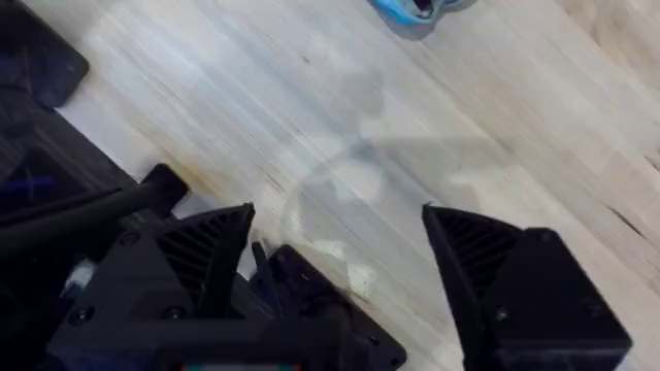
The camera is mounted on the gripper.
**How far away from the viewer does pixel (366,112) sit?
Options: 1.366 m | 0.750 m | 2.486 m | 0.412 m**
0.412 m

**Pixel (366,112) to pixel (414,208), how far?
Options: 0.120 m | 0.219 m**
0.120 m

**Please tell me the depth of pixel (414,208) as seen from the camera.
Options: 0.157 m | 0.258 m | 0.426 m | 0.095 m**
0.426 m

